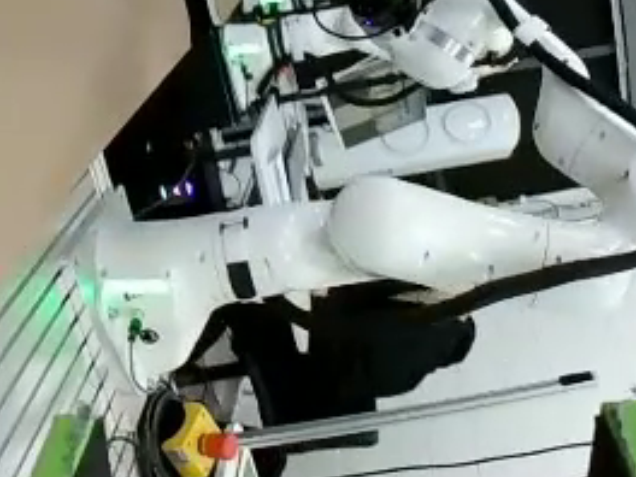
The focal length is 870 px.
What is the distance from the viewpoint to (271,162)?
87.15 inches

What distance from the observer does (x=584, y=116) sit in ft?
3.517

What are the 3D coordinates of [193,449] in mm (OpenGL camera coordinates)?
(-156, -265, -1068)

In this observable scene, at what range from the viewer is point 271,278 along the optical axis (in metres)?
1.012

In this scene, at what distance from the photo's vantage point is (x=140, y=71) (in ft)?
2.814

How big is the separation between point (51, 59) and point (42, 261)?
0.963 feet

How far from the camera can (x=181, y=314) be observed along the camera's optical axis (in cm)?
102.1

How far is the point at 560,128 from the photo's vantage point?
1.098 meters

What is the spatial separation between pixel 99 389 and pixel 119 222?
202 mm

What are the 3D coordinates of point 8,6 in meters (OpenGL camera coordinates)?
(-0.212, 0.155, -0.554)

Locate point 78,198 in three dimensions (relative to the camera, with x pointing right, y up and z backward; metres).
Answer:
(-0.271, 0.043, -0.960)

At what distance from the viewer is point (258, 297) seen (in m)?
1.027

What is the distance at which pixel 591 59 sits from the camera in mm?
5078

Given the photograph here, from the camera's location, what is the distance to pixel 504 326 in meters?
4.552

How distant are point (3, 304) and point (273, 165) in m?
1.493
